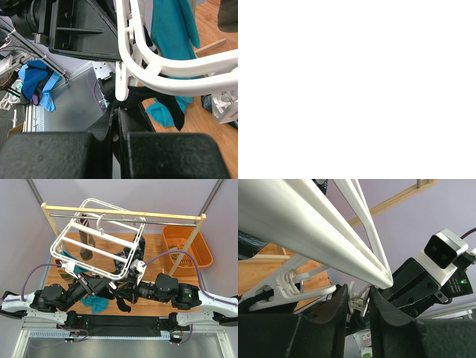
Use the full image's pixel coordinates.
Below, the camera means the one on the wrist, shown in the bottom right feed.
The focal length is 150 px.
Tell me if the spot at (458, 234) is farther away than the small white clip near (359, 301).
Yes.

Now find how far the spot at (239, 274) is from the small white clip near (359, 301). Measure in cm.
45.7 cm.

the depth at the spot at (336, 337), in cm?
6.9 cm.

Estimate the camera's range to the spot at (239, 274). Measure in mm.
441 mm.

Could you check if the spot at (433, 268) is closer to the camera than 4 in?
No.

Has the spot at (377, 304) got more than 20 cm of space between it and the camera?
No.

